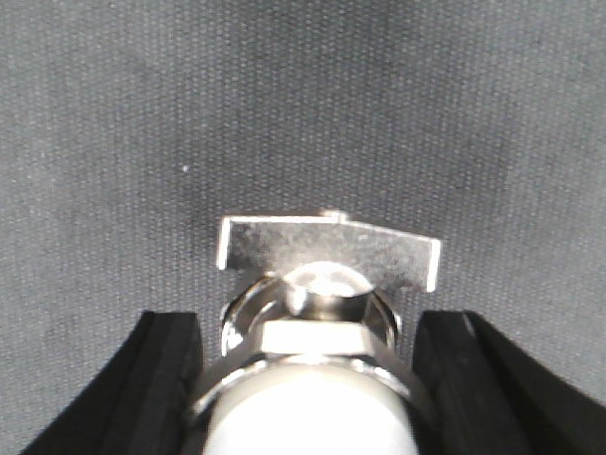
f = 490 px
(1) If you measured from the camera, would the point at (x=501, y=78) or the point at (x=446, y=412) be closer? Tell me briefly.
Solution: The point at (x=446, y=412).
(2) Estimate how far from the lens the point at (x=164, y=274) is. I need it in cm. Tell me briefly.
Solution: 16.6 cm or so.
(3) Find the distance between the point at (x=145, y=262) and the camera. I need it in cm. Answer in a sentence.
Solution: It's about 16.5 cm away.
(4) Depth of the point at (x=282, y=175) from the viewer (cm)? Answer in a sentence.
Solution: It's roughly 15.6 cm from the lens.
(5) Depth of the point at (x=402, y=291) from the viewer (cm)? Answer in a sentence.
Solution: I'd say 16.0 cm.
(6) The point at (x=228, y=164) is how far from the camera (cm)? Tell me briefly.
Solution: About 15.6 cm.
